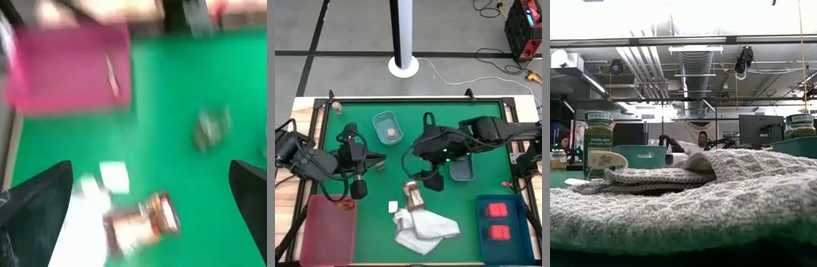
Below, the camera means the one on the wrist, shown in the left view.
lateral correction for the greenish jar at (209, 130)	right
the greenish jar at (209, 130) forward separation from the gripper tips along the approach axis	25 centimeters
